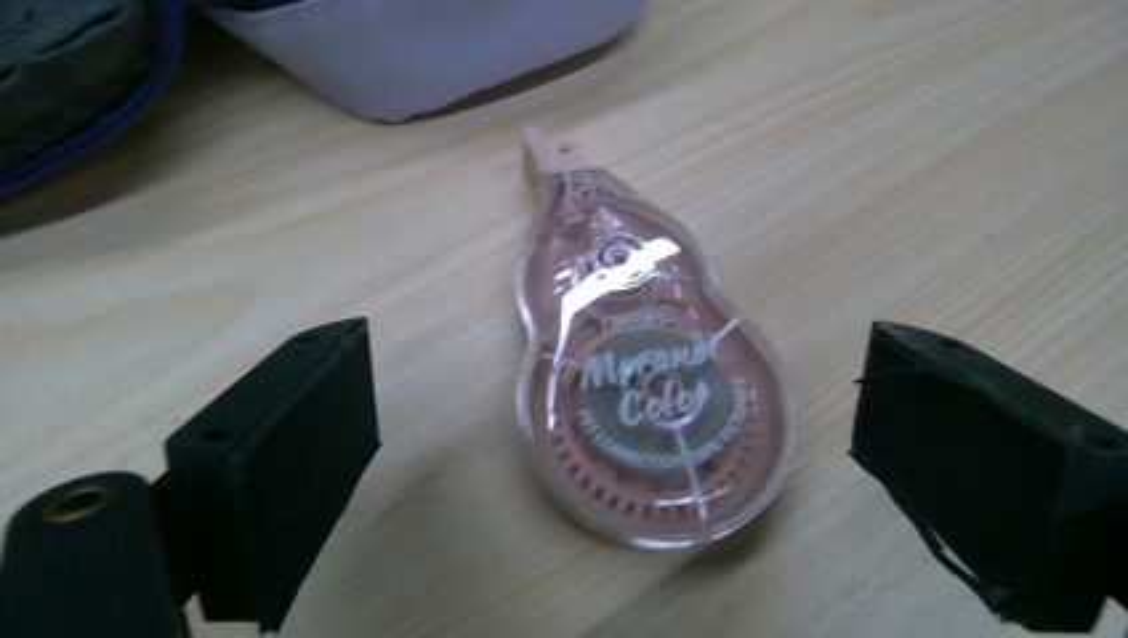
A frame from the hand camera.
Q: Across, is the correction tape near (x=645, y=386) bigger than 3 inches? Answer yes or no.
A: No
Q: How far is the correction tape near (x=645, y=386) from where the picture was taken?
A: Around 11.0 centimeters.
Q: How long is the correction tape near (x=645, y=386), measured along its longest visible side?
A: I'd put the correction tape near (x=645, y=386) at 6.9 centimeters.
